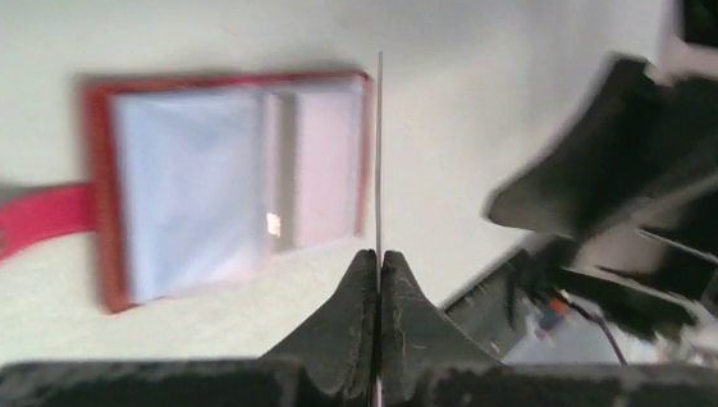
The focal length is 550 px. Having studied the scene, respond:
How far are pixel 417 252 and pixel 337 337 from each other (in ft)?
1.111

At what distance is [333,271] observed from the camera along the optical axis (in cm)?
36.0

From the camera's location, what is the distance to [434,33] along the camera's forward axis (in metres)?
0.363

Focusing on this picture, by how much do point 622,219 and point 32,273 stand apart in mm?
239

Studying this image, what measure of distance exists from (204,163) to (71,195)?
0.182 feet

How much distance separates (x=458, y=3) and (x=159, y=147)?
0.232m

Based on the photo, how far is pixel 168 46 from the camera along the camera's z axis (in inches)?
9.49

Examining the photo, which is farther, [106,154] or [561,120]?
[561,120]

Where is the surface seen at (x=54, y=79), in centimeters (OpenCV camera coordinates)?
(-11.6, -4.7, 21.4)

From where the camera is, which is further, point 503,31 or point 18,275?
point 503,31

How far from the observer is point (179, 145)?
244 mm

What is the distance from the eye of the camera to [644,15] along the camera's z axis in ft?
2.004

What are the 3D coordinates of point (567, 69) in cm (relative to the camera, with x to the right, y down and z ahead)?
(19.9, -12.8, 51.3)

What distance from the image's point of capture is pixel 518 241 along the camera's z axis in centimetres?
54.3

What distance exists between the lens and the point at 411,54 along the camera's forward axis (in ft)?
1.155

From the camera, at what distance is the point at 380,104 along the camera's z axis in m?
0.346

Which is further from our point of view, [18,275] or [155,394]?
[18,275]

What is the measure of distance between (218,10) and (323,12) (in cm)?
6.3

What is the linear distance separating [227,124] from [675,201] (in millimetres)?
198

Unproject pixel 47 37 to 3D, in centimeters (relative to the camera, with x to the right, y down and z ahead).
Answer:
(-11.6, -6.2, 20.9)

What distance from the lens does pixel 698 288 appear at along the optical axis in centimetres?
23.6

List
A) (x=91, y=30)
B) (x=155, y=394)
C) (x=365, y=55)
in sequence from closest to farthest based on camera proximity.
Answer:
1. (x=155, y=394)
2. (x=91, y=30)
3. (x=365, y=55)

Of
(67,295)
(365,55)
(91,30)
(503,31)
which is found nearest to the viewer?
(91,30)
